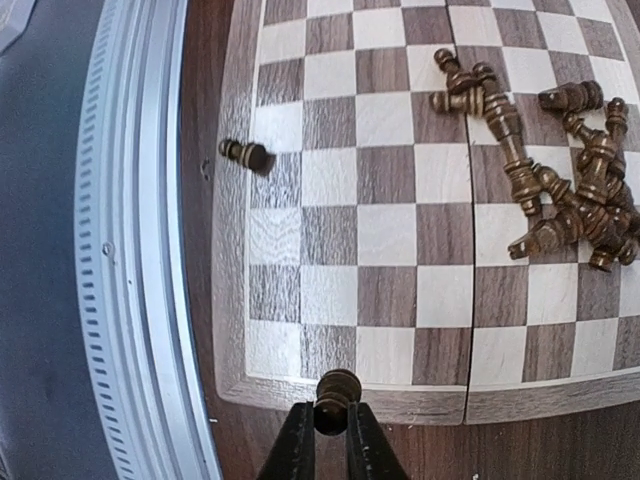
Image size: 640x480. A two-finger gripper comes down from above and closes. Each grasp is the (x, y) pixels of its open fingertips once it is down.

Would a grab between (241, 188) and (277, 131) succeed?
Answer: Yes

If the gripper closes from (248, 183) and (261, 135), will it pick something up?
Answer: Yes

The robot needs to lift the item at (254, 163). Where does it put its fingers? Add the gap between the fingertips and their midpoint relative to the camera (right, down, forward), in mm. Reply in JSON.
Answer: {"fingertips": [[232, 209], [285, 110]], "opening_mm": 62, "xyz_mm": [-37, -43, 181]}

